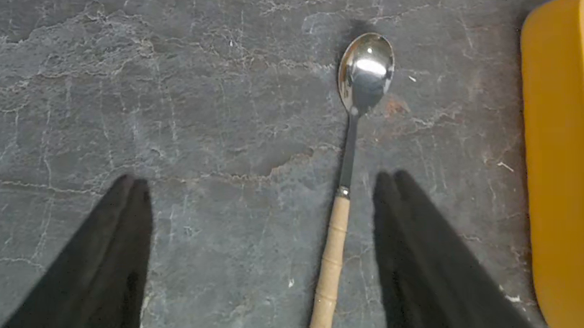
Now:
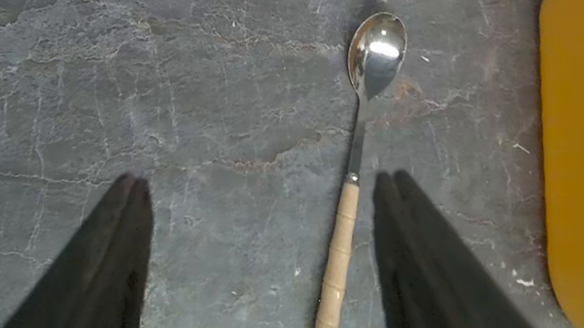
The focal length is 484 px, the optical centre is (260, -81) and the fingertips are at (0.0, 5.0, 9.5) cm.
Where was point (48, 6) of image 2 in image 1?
[58, 24]
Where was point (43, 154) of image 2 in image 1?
[51, 164]
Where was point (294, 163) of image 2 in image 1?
[288, 177]
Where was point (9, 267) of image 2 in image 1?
[17, 273]
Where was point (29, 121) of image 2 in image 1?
[39, 132]
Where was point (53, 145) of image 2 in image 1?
[61, 156]
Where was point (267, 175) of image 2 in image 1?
[262, 188]
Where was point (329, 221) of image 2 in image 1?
[321, 234]
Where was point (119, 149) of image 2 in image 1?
[123, 161]
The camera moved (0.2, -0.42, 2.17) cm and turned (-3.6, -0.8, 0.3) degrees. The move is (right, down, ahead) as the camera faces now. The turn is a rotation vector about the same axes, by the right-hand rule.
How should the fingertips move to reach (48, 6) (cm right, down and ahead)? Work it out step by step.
Same point in image 1: (58, 24)
Lens distortion: small
Corrected for the turn = (58, 24) rotated by (3.6, 0.8, -0.3) degrees = (69, -7)
Disparity in x = 69 - 48 = 21 px
Pixels from centre = 69 - 260 = -191 px
Depth = (focal length × move right - pixels from centre × move ahead) / disparity = (484 × 0.2 - (-191) × 2.17) / 21 = (96.8 - (-414.47)) / 21 = 511.27 / 21 = 24.3 cm
Right of the camera ≈ -10.6 cm
Down from the camera ≈ 4.1 cm
From the fingertips = (right, down, depth) - fingertips = (-10.6, 4.1, 24.3) - (0.0, 5.0, 9.5) = (-10.6, -0.9, 14.8) cm
Would closing now pinch that exact spot? no
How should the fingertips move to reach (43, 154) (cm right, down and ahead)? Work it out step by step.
Same point in image 1: (51, 164)
Lens distortion: small, but non-square pixels can throw off triangulation
Estimated depth ≈ 23.3 cm
Right of the camera ≈ -10.5 cm
Down from the camera ≈ 10.6 cm
From the fingertips = (right, down, depth) - fingertips = (-10.5, 10.6, 23.3) - (0.0, 5.0, 9.5) = (-10.5, 5.6, 13.8) cm
Would closing now pinch that exact spot? no
